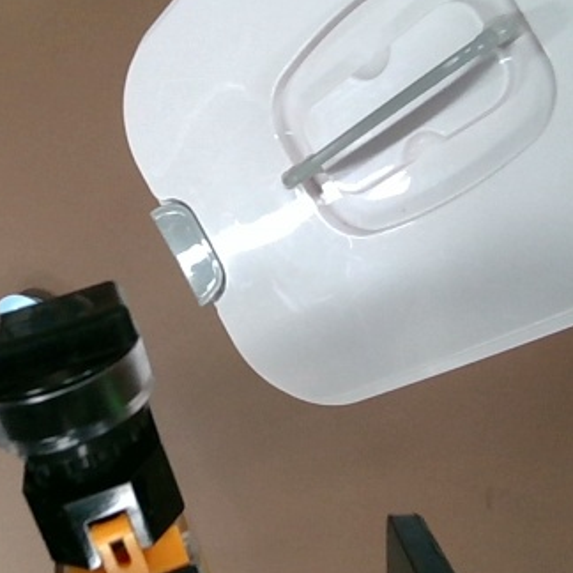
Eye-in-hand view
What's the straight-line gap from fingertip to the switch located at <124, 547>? Around 3.8 cm.
